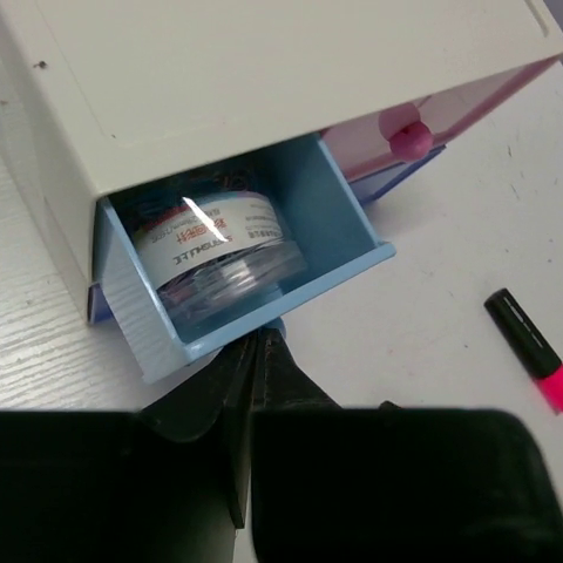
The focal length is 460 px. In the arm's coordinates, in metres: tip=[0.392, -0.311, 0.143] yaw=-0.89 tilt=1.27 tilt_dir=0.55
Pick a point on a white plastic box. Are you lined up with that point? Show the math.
White plastic box: pixel (259, 70)
Going straight down, the gripper lands at: (258, 337)
Offset right in the image ~ -0.015 m
Offset up in the image ~ 0.074 m
Image right, in the arm's axes = (cos(yaw), sin(yaw)) = (cos(-0.89), sin(-0.89)) = (0.629, -0.777)
Image up, in the arm's axes = (-sin(yaw), cos(yaw)) = (0.777, 0.629)
Move = offset right * image right + offset up * image up = -0.015 * (0.629, -0.777) + 0.074 * (0.777, 0.629) = (0.048, 0.058) m
New position = tip + move = (0.392, -0.311) + (0.048, 0.058) = (0.440, -0.253) m
Length of the move = sqrt(0.048**2 + 0.058**2) = 0.075 m
Lined up (within 0.02 m)? 0.075 >= 0.02, so no
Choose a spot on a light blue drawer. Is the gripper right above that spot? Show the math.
Light blue drawer: pixel (336, 211)
Going straight down, the gripper lands at: (258, 337)
Offset right in the image ~ 0.019 m
Offset up in the image ~ 0.040 m
Image right, in the arm's axes = (cos(yaw), sin(yaw)) = (cos(-0.89), sin(-0.89)) = (0.629, -0.777)
Image up, in the arm's axes = (-sin(yaw), cos(yaw)) = (0.777, 0.629)
Move = offset right * image right + offset up * image up = 0.019 * (0.629, -0.777) + 0.040 * (0.777, 0.629) = (0.043, 0.010) m
New position = tip + move = (0.392, -0.311) + (0.043, 0.010) = (0.435, -0.301) m
Length of the move = sqrt(0.043**2 + 0.010**2) = 0.044 m
Lined up (within 0.02 m)? 0.044 >= 0.02, so no
